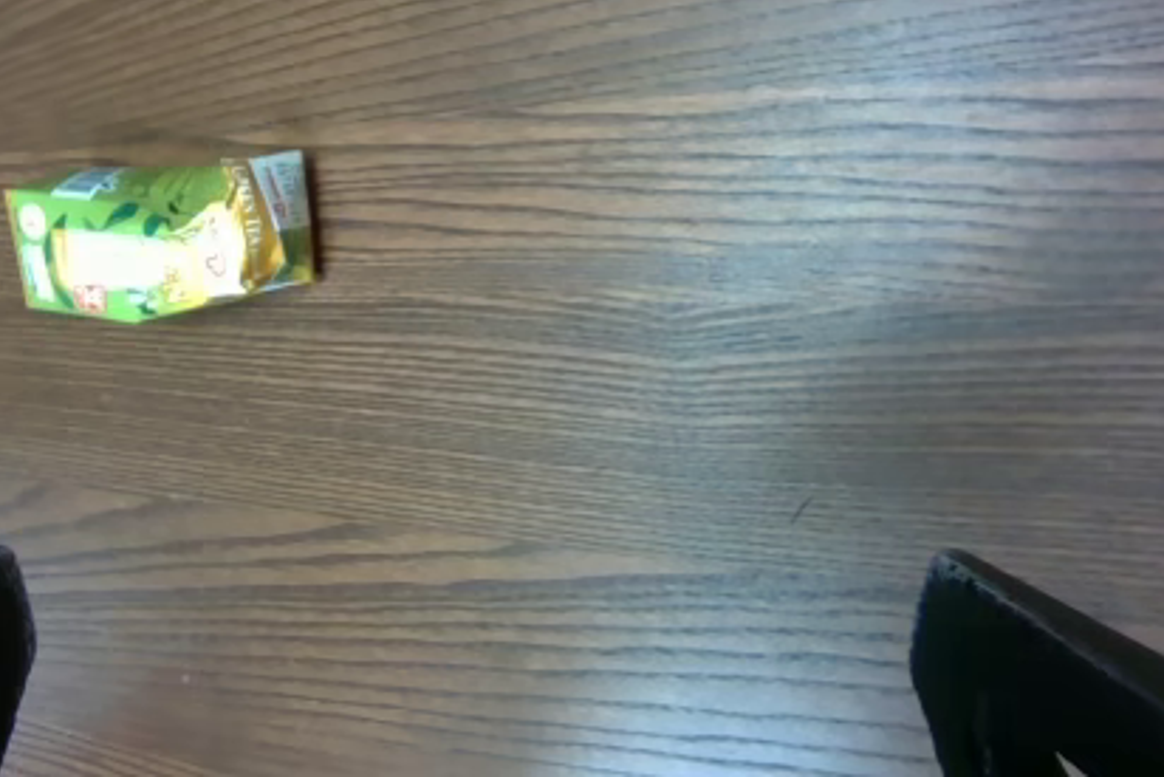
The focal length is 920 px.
Jaw opening for the green tea packet in centimeters? Reply in plain English. Answer: 6.3 cm, roughly.
Work out how far the green tea packet is from the camera's viewpoint. Report lengths in centimeters. Reply in plain English. Answer: Its depth is about 35.4 cm.
